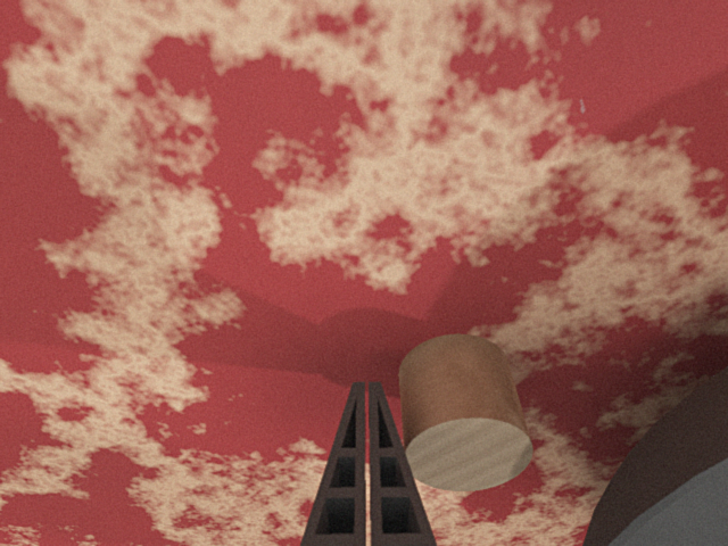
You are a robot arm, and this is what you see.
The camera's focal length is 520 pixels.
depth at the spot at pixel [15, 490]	7 inches.
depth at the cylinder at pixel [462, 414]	5 inches.
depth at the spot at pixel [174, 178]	4 inches.
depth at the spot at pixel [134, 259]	5 inches.
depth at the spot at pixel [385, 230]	5 inches.
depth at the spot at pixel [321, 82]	4 inches.
